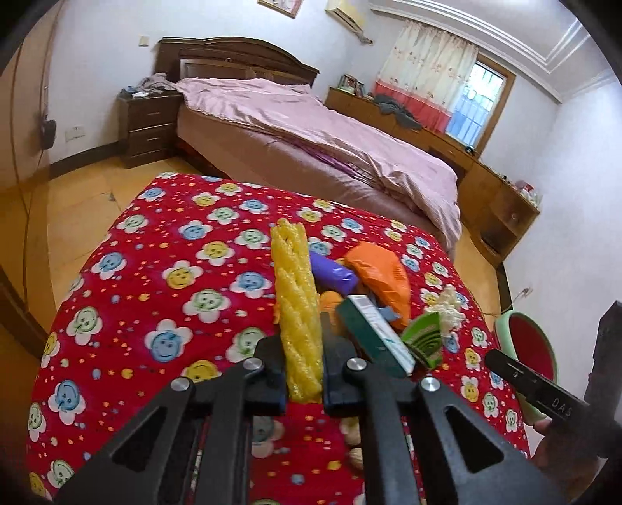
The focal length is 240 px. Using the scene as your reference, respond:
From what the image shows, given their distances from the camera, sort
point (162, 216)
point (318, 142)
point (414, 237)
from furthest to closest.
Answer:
point (318, 142) > point (414, 237) > point (162, 216)

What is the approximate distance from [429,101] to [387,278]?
348.2 centimetres

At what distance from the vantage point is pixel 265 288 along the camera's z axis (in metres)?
0.239

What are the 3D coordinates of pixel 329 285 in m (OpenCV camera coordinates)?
(0.022, 0.029, 0.243)

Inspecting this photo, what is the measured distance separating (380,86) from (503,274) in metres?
2.974

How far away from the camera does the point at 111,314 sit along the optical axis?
15.4cm

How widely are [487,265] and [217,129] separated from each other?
8.488 ft

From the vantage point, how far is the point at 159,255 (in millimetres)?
221

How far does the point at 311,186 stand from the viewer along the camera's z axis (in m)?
0.967

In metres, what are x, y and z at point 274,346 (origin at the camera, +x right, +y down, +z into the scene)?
(-0.013, 0.035, 0.087)

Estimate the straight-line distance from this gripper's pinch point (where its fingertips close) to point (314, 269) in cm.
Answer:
12.2

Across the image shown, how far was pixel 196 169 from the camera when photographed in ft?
4.649

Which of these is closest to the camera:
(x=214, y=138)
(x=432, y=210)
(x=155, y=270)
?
(x=155, y=270)

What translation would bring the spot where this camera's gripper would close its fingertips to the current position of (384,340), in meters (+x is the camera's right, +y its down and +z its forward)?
(0.063, 0.034, 0.052)

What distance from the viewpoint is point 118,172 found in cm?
118.4

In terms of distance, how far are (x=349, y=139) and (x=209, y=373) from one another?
134.8 cm

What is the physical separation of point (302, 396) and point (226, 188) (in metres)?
0.349

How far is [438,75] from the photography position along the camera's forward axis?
2.202 metres

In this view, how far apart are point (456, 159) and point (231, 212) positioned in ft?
10.225

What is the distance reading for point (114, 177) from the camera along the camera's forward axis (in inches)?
44.56

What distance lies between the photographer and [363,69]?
2796mm

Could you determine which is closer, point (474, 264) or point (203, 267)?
point (203, 267)

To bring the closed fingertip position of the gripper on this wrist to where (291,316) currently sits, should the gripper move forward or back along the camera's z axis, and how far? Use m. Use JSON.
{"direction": "back", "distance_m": 0.043}

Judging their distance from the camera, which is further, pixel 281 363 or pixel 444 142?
pixel 444 142

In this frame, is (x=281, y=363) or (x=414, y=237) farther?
(x=414, y=237)

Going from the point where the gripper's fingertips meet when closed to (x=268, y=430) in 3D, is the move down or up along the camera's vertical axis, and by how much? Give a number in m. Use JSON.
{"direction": "down", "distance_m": 0.091}

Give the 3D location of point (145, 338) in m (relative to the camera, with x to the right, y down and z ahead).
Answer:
(-0.133, 0.068, 0.155)
